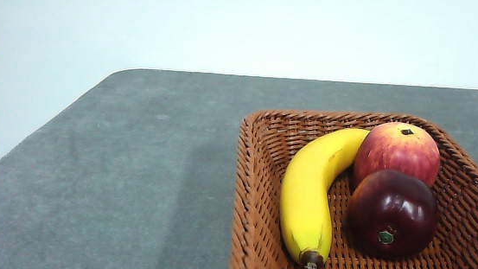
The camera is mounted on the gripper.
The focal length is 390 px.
Q: Is the x-value of the banana larger than that of the dark maroon fruit at (391,216) in the image?
A: no
Q: To centre the banana in the frame, would a left or right pan of the camera help?
A: right
Q: If the items were numbered upward starting from the bottom of the picture, which of the banana or the dark maroon fruit at (391,216) gets the smaller number?
A: the dark maroon fruit
Q: With y measured upward from the image's bottom edge, is the y of the banana greater than the y of the dark maroon fruit at (391,216)?
A: yes
Q: Which half of the picture (left or right) would you mask so that the red apple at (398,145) stays visible?
A: left
Q: Is the red apple closer to the image's right edge than to its left edge?
A: yes
